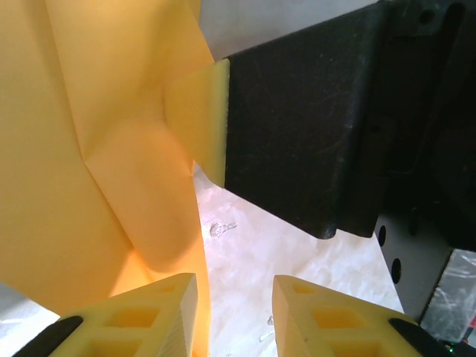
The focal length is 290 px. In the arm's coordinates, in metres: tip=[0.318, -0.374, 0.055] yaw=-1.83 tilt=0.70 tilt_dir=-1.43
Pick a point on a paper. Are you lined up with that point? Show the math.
Paper: pixel (97, 149)
Where the gripper would land if it went straight down: (182, 249)
Gap right in the picture: about -0.029 m
Gap up in the picture: about 0.043 m
Picture right, in the arm's axes = (cos(yaw), sin(yaw)) = (cos(-1.83), sin(-1.83)) = (-0.256, -0.967)
Picture up, in the arm's axes = (-sin(yaw), cos(yaw)) = (0.967, -0.256)
Move = gap right * picture right + gap up * picture up = -0.029 * (-0.256, -0.967) + 0.043 * (0.967, -0.256) = (0.049, 0.017) m
New position = tip + move = (0.318, -0.374) + (0.049, 0.017) = (0.367, -0.357) m
Length of the move = sqrt(0.049^2 + 0.017^2) = 0.052 m
Lined up (within 0.02 m)? 0.052 >= 0.02, so no
